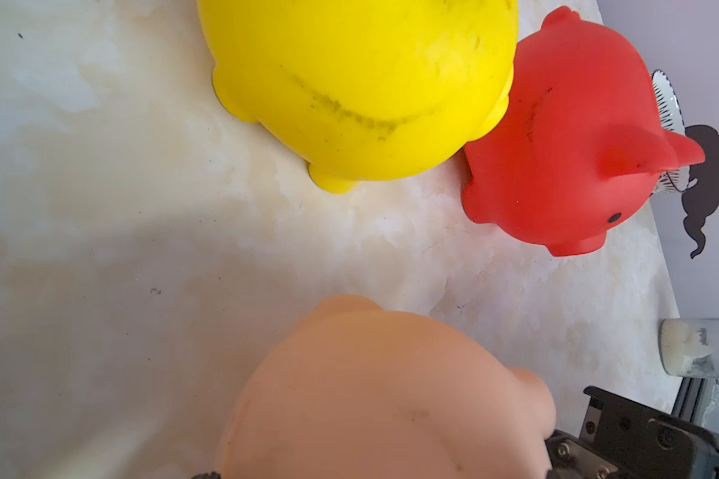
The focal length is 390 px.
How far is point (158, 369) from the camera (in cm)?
13.8
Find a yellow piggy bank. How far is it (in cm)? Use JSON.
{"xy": [363, 33], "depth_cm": 10.7}
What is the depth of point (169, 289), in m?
0.14
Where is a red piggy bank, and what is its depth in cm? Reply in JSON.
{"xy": [571, 161], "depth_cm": 19.8}
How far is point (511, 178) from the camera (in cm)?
21.8
